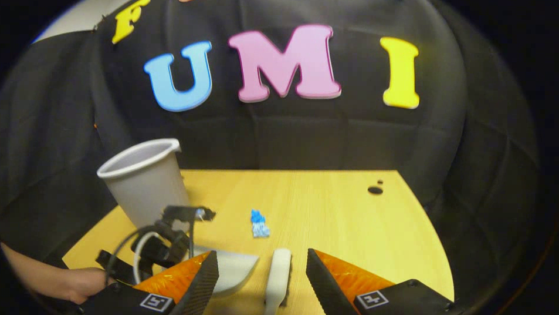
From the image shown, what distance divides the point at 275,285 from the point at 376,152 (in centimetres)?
57.3

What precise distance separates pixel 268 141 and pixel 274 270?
0.485 m

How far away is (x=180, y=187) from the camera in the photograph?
395 millimetres

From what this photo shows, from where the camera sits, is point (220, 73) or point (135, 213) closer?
point (135, 213)

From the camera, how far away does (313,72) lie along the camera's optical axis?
20.45 inches

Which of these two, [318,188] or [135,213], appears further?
[318,188]

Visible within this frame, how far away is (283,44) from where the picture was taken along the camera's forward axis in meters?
0.489

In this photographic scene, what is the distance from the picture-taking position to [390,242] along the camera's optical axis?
32.5cm

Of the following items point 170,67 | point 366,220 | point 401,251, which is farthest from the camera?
point 170,67

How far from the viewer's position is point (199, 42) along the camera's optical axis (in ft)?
1.661

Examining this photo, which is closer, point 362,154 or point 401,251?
point 401,251

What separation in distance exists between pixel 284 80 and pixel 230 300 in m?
0.644

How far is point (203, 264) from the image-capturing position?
103 mm

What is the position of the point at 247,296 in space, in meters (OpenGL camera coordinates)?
(-0.045, -0.267, -0.234)

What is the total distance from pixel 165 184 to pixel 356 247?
0.436m

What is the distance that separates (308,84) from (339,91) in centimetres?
9.9

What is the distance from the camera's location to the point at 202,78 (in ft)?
1.887

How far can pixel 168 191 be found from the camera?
13.77 inches

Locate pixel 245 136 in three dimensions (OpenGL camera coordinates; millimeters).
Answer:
(-120, 86, -660)

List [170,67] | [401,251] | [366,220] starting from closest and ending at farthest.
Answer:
[401,251] → [366,220] → [170,67]

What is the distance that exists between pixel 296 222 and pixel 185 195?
284 mm

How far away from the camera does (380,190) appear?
519 millimetres

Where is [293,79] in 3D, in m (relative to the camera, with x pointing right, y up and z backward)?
(0.050, 0.275, -0.540)
